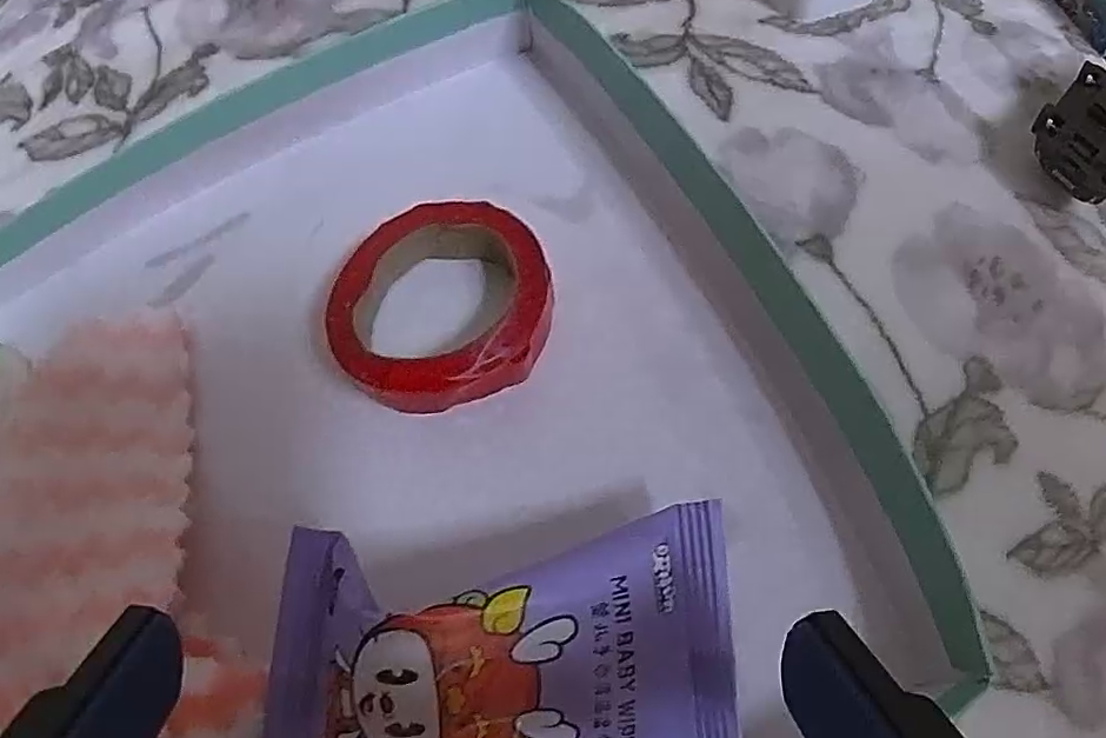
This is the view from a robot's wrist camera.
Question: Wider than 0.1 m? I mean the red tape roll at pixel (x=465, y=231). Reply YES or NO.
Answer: NO

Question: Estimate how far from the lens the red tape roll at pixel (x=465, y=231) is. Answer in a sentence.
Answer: Relative to the camera, the red tape roll at pixel (x=465, y=231) sits at a depth of 182 mm.

